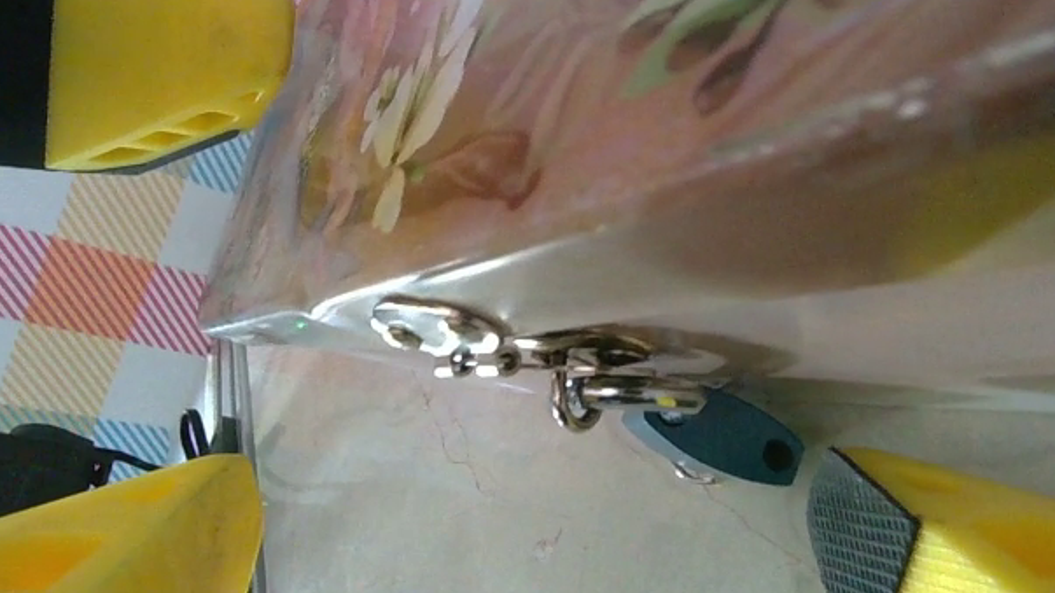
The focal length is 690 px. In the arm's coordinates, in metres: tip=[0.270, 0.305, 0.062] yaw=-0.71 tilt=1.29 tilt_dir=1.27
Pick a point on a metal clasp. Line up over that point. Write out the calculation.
Metal clasp: at (436, 327)
Where the gripper would land: (777, 532)
Gap right in the image ≈ 0.018 m (measured in the arm's xy plane; from this camera angle, the point appears left of the landing spot)
Gap up in the image ≈ 0.009 m
Image right, in the arm's axes = (cos(yaw), sin(yaw)) = (cos(-0.71), sin(-0.71)) = (0.758, -0.652)
Image up, in the arm's axes = (-sin(yaw), cos(yaw)) = (0.652, 0.758)
Move = gap right × image right + gap up × image up = 0.018 × (0.758, -0.652) + 0.009 × (0.652, 0.758) = (0.020, -0.005) m
Goal = tip + move = (0.270, 0.305) + (0.020, -0.005) = (0.290, 0.300) m
Distance to move = √(0.020² + (-0.005)²) = 0.021 m
Lined up to begin with (within 0.02 m)? 0.021 ≥ 0.02, so no
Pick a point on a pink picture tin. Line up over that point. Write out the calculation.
Pink picture tin: at (707, 16)
Where the gripper would land: (777, 532)
Gap right in the image ≈ 0.063 m (measured in the arm's xy plane; from this camera angle, the point appears left of the landing spot)
Gap up in the image ≈ 0.007 m
Image right, in the arm's axes = (cos(yaw), sin(yaw)) = (cos(-0.71), sin(-0.71)) = (0.758, -0.652)
Image up, in the arm's axes = (-sin(yaw), cos(yaw)) = (0.652, 0.758)
Move = gap right × image right + gap up × image up = 0.063 × (0.758, -0.652) + 0.007 × (0.652, 0.758) = (0.052, -0.036) m
Goal = tip + move = (0.270, 0.305) + (0.052, -0.036) = (0.322, 0.269) m
Distance to move = √(0.052² + (-0.036)²) = 0.063 m
Lined up to begin with (within 0.02 m)? 0.063 ≥ 0.02, so no
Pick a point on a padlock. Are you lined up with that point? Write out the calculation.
Padlock: at (716, 436)
Where the gripper would land: (777, 532)
Gap right in the image ≈ 0.010 m (measured in the arm's xy plane; from this camera angle, the point appears left of the landing spot)
Gap up in the image ≈ 0.008 m
Image right, in the arm's axes = (cos(yaw), sin(yaw)) = (cos(-0.71), sin(-0.71)) = (0.758, -0.652)
Image up, in the arm's axes = (-sin(yaw), cos(yaw)) = (0.652, 0.758)
Move = gap right × image right + gap up × image up = 0.010 × (0.758, -0.652) + 0.008 × (0.652, 0.758) = (0.013, 0.000) m
Goal = tip + move = (0.270, 0.305) + (0.013, 0.000) = (0.283, 0.305) m
Distance to move = √(0.013² + 0.000²) = 0.013 m
Lined up (within 0.02 m)? 0.013 < 0.02, so yes
